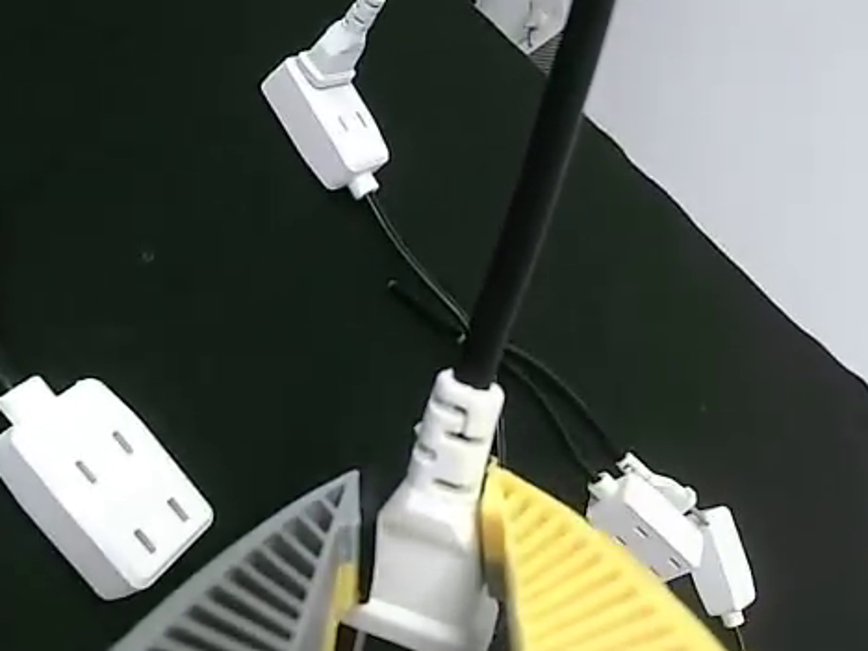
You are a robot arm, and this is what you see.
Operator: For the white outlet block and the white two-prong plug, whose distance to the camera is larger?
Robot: The white outlet block is further.
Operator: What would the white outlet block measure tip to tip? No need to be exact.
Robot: Best guess, 59 mm.
